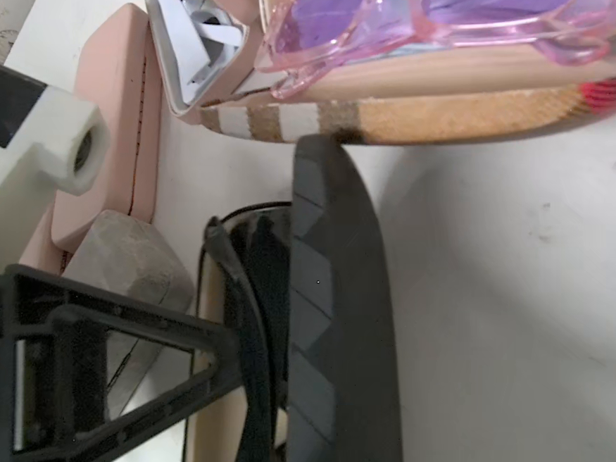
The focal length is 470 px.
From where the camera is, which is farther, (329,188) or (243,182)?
(243,182)

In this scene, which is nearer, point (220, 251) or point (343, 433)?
point (343, 433)

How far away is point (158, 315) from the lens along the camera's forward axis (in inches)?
6.40

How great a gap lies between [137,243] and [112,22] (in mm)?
180

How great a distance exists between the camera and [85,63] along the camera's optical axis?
0.343 m

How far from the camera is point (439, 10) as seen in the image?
156 mm

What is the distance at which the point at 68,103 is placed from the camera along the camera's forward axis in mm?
187

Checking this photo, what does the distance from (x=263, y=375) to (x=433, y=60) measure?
108mm

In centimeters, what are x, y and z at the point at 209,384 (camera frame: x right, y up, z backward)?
(-3.6, -5.1, -16.8)

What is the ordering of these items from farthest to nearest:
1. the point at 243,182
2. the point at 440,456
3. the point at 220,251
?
the point at 243,182 → the point at 220,251 → the point at 440,456

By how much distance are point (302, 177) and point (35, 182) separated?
118mm

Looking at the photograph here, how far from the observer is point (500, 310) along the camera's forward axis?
0.151 meters

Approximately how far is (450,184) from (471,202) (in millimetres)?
10

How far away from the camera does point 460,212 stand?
6.54 inches

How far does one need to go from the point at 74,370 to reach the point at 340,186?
101mm

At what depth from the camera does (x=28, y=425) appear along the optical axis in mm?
134

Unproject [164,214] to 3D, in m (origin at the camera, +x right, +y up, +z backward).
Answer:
(-0.084, 0.009, -0.271)

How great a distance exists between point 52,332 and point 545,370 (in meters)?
0.148

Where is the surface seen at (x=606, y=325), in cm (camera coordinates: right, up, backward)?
(8.2, -2.4, -13.4)

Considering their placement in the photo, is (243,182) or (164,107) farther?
(164,107)

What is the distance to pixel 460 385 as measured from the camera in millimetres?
152

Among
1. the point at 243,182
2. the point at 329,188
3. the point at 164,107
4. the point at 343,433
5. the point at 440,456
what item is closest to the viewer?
the point at 343,433

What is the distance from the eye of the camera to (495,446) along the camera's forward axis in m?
0.142
